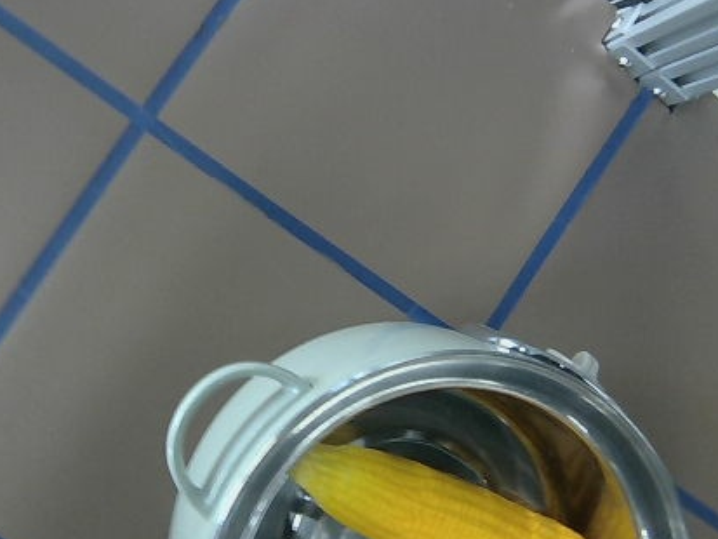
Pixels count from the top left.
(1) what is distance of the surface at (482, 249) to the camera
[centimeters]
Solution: 50.8 cm.
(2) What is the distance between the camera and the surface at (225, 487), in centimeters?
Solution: 34.2 cm.
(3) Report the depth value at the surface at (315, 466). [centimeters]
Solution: 39.8 cm.
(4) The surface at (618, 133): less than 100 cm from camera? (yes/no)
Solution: Yes.
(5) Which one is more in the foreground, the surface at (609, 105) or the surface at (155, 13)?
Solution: The surface at (155, 13).
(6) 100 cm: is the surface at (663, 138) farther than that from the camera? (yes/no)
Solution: No.
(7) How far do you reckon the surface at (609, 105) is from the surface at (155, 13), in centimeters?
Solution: 29.2 cm.
